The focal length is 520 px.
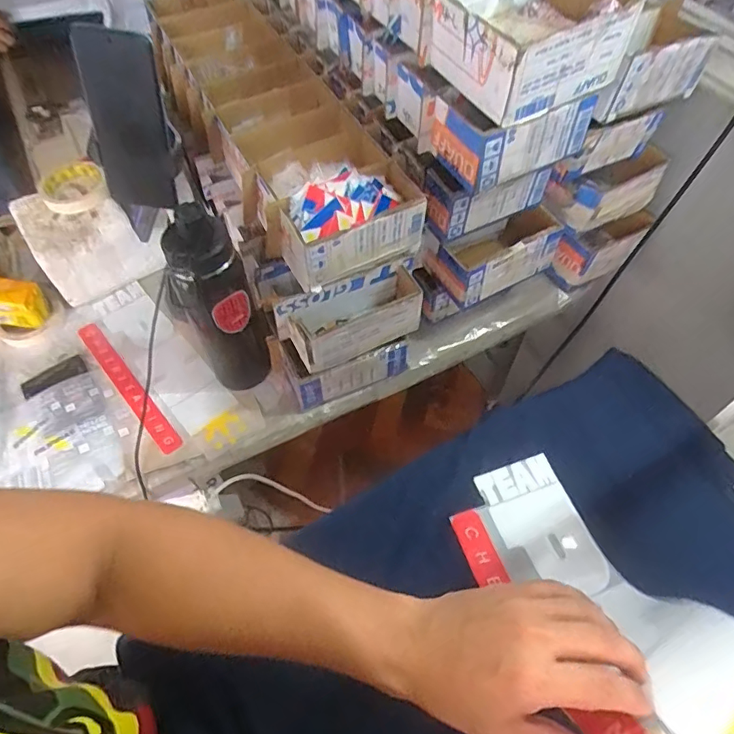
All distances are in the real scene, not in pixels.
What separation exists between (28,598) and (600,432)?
0.49m

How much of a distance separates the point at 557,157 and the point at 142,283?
639 mm

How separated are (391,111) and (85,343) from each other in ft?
1.78

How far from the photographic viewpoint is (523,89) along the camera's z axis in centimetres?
49.0

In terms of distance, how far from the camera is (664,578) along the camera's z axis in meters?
0.48

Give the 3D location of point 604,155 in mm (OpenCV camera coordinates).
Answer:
(312, -278, 685)

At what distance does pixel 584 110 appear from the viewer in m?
0.56

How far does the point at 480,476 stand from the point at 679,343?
1.557 feet

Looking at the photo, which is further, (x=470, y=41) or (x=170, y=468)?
(x=170, y=468)

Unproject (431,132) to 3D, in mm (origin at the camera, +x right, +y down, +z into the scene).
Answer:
(73, -264, 588)

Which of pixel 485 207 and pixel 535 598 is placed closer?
pixel 535 598

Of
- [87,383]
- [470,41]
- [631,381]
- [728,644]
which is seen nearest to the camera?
[728,644]

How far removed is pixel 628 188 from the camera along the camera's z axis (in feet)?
2.40

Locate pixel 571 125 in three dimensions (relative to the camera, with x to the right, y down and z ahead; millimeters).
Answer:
(222, -262, 567)

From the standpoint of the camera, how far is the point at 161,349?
30.27 inches

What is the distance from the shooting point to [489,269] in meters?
0.66

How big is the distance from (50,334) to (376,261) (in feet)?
1.75

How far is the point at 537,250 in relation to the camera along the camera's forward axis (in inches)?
26.87

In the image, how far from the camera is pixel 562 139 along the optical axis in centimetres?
57.5

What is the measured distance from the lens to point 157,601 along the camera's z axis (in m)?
0.32

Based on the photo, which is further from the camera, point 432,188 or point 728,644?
point 432,188

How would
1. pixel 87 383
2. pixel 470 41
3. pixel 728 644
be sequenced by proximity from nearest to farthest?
pixel 728 644 → pixel 470 41 → pixel 87 383

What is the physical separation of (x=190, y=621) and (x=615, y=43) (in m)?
0.62
